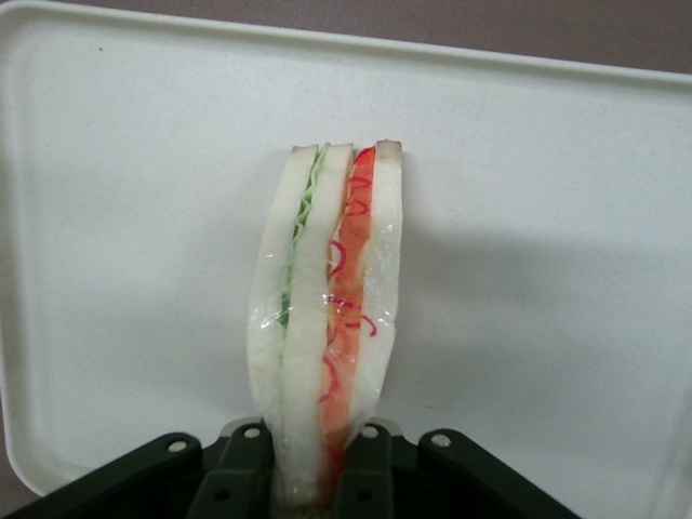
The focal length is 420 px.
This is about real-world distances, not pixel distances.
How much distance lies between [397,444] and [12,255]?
0.729 feet

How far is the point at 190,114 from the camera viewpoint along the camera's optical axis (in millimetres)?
196

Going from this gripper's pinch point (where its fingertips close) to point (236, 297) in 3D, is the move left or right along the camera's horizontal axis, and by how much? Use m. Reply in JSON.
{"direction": "left", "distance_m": 0.046}

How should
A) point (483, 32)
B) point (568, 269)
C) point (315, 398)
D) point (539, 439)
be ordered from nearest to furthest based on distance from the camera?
point (315, 398)
point (483, 32)
point (568, 269)
point (539, 439)

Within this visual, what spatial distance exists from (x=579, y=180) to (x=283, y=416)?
16.7cm

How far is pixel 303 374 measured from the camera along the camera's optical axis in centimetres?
11.5

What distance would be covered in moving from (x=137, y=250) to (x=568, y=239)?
21.3 cm

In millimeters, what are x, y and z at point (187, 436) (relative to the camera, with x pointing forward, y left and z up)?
(118, 46, -49)

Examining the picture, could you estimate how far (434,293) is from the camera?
0.685ft

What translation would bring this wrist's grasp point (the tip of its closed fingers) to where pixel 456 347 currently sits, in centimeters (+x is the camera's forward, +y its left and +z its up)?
(5.1, -6.7, 1.0)

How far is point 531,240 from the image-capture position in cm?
20.0

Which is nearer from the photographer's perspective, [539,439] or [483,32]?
[483,32]

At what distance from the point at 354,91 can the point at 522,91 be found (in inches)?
2.95

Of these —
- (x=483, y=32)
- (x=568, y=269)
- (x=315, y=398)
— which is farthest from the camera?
(x=568, y=269)

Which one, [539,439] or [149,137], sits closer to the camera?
[149,137]

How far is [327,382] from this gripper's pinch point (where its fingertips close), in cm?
5.4

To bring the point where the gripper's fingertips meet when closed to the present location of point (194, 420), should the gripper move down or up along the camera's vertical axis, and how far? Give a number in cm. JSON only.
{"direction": "down", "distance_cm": 3.5}

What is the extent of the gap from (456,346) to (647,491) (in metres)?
0.14

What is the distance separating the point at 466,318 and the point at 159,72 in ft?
0.62

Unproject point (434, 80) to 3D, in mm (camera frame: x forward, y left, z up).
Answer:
(186, -38, 82)

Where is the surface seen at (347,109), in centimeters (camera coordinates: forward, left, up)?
(19.1, 0.1, 7.1)

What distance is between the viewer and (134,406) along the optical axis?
0.776ft

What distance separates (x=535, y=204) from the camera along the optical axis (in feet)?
0.64

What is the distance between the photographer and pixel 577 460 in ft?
0.74

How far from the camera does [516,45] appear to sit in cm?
18.1

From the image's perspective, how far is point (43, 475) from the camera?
0.25 metres
